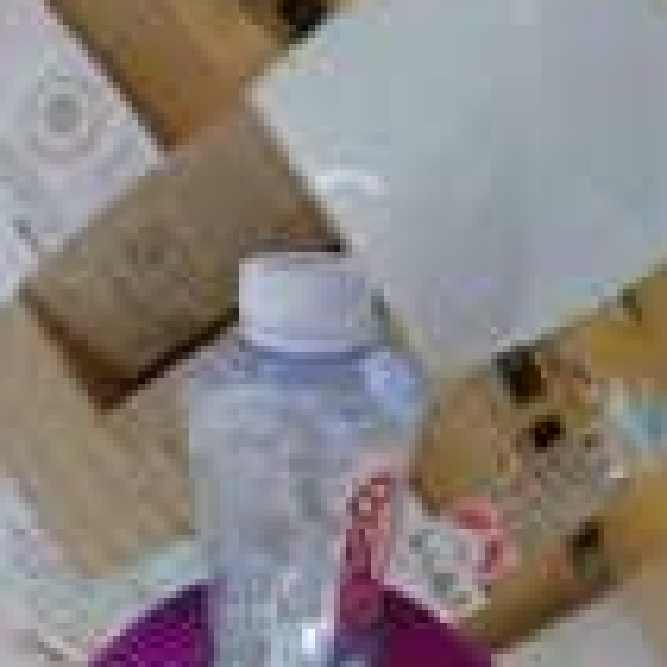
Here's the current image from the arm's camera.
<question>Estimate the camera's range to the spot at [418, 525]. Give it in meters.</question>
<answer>It's 0.643m away.</answer>
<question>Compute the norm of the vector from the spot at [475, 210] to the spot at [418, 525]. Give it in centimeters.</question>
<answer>60.9cm or so.</answer>
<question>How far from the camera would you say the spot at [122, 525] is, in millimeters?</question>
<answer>Roughly 364mm from the viewpoint.</answer>
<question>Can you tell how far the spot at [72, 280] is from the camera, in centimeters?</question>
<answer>I'd say 35.1cm.</answer>
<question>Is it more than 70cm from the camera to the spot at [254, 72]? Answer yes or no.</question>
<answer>no</answer>
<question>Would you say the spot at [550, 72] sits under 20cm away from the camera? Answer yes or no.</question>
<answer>yes</answer>
